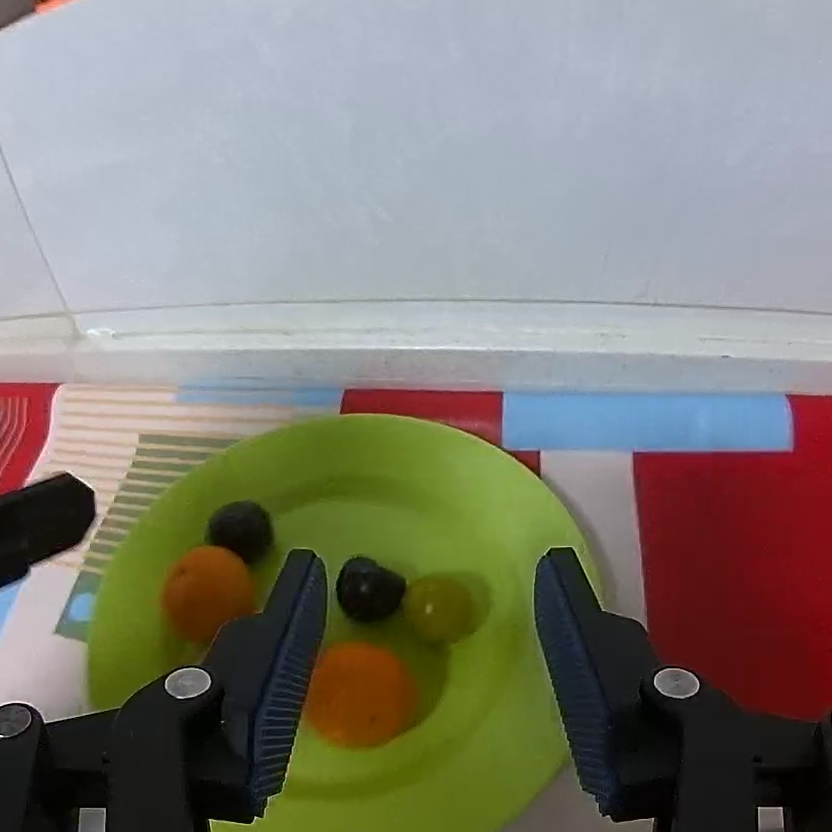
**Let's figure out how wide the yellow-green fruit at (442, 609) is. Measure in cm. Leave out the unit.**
3.0

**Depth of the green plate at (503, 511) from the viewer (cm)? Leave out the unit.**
27.1

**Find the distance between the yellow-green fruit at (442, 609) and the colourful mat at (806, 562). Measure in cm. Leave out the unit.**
17.1

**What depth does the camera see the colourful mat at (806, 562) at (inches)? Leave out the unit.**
9.6

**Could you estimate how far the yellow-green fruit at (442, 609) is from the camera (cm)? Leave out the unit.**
22.7

